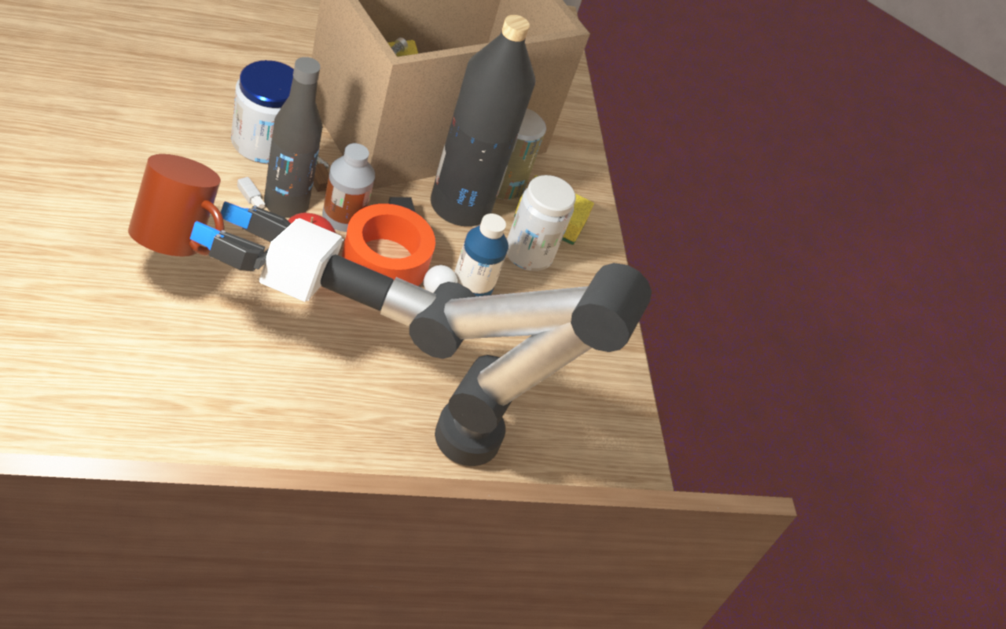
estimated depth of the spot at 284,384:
1.39 m.
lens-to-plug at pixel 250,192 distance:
1.55 m.
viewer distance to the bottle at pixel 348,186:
1.51 m.
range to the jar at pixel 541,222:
1.53 m.
